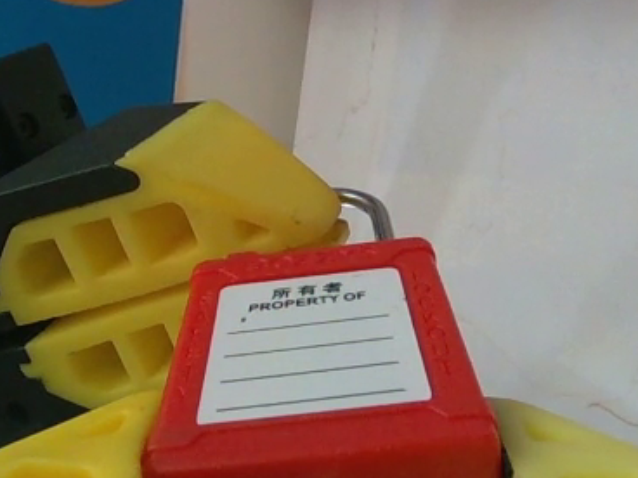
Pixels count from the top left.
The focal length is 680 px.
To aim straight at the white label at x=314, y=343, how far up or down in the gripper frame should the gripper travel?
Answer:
up 0.017 m
